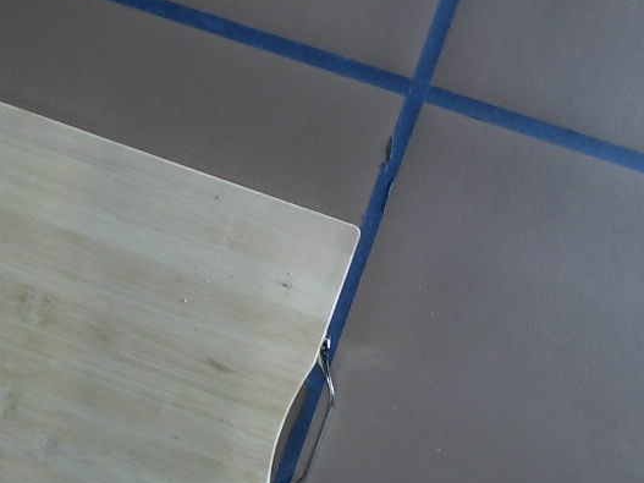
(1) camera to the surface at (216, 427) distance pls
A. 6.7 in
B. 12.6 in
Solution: B. 12.6 in
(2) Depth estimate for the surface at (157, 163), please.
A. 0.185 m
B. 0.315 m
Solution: B. 0.315 m
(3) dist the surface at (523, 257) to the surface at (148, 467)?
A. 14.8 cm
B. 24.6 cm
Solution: B. 24.6 cm
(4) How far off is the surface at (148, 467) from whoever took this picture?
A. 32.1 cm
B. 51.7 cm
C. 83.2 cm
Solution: A. 32.1 cm
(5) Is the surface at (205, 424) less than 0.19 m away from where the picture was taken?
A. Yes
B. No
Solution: B. No
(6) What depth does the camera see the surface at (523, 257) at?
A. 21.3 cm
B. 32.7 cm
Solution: B. 32.7 cm
